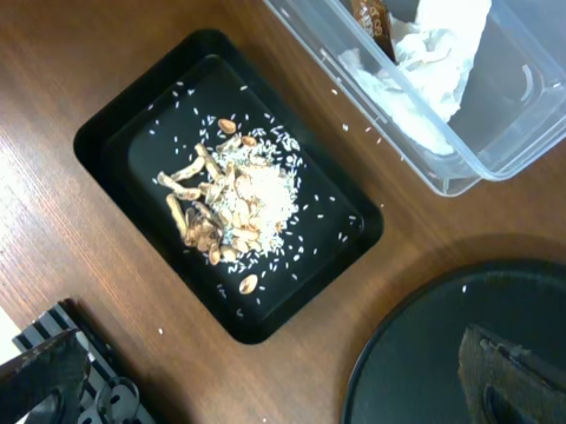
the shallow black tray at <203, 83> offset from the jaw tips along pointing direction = 357 millimetres
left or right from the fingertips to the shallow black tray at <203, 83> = left
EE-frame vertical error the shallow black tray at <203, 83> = 17 millimetres up
